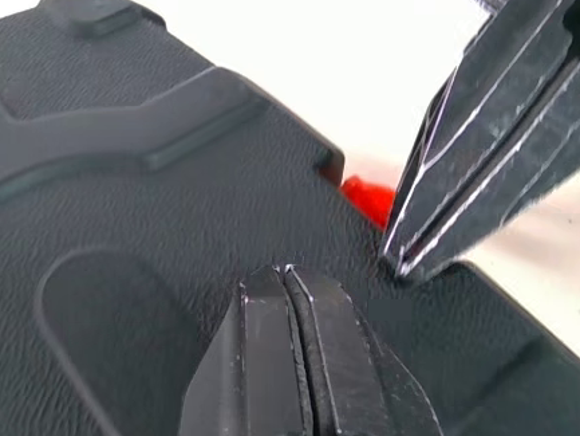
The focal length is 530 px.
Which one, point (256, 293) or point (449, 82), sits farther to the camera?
point (449, 82)

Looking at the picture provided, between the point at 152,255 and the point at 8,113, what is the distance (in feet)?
0.185

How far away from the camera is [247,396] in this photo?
60 millimetres

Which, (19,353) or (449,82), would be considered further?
(449,82)

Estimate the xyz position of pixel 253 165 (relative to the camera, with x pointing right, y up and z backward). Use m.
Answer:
(-0.009, 0.012, -0.126)

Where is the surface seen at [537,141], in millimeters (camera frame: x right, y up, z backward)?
(44, 14, -101)

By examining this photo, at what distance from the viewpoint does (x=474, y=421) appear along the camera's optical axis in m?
0.094

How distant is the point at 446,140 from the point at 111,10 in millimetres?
112

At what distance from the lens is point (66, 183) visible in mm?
112

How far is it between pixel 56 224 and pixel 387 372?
7.2 cm

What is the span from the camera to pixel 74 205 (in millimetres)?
108

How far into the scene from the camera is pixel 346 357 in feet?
0.219

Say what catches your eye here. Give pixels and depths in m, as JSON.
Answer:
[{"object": "small orange latch", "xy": [365, 196], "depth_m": 0.128}]

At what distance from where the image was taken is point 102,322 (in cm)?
9.1

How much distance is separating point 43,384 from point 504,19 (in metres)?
0.106

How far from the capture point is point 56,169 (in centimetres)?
11.3

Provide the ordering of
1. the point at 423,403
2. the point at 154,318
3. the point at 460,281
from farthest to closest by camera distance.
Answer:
the point at 460,281, the point at 154,318, the point at 423,403

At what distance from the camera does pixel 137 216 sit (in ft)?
0.358
